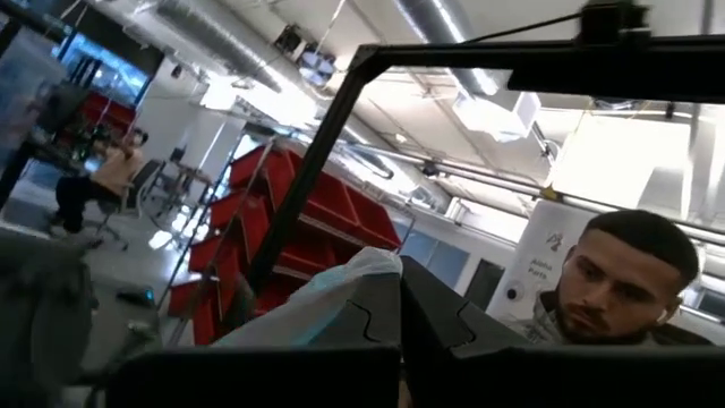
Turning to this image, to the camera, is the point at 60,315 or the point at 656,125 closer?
the point at 60,315

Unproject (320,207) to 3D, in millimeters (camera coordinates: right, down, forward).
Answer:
(-266, 3, 2154)

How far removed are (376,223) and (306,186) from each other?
1.953 m

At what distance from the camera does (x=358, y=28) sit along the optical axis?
327.0 centimetres

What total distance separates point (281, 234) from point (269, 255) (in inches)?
1.88

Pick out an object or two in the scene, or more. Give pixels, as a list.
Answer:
- person [606, 283]

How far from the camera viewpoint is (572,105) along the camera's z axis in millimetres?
2593

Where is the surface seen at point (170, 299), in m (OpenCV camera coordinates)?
(-1.324, 0.627, 2.476)

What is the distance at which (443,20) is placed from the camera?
6.852ft

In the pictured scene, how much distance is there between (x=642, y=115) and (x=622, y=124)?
0.122m

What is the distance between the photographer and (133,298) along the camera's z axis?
122.1 cm

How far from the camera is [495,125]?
2.833 meters

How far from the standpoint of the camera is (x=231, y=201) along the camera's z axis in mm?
2451

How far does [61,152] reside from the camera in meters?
2.986

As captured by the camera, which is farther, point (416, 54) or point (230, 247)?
point (230, 247)

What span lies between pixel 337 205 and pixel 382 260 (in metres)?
2.305

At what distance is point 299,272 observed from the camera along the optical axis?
2.203 meters

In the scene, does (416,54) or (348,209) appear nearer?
(416,54)
